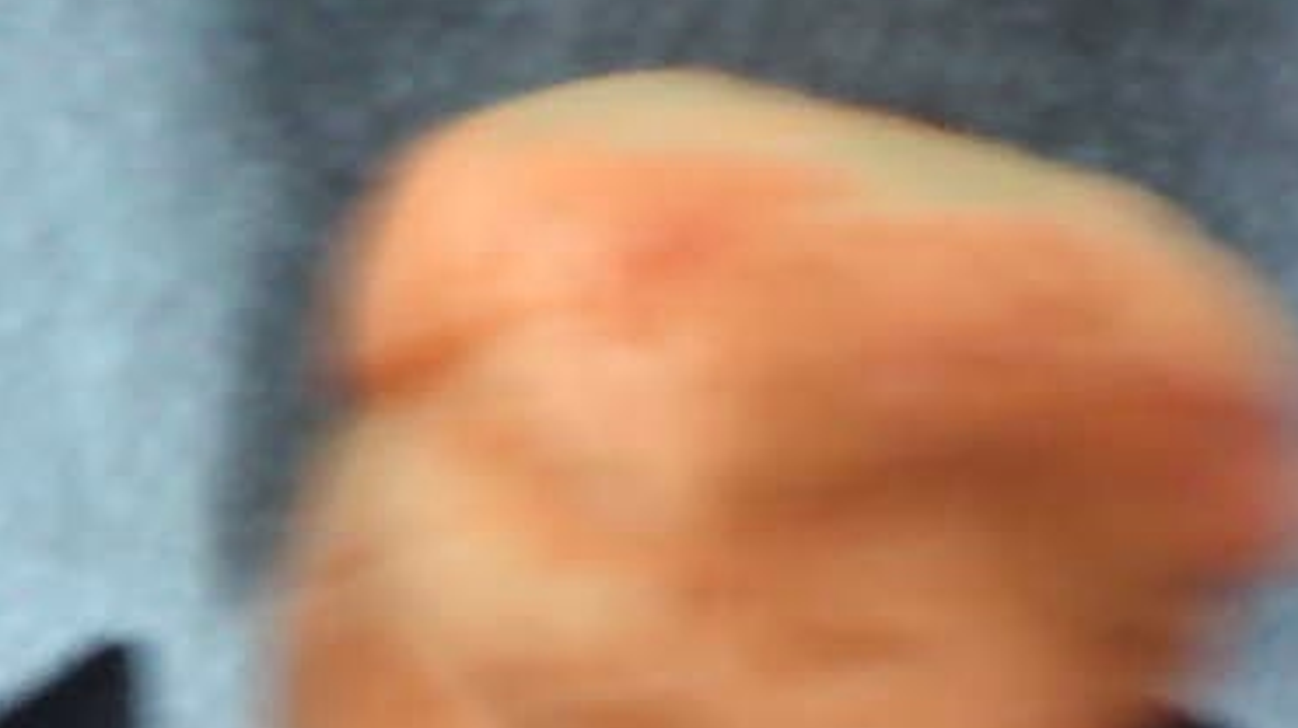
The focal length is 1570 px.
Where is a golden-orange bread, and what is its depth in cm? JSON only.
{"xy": [806, 474], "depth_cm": 8.5}
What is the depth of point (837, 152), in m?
0.090
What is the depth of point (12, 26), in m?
0.123
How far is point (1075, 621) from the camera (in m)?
0.087
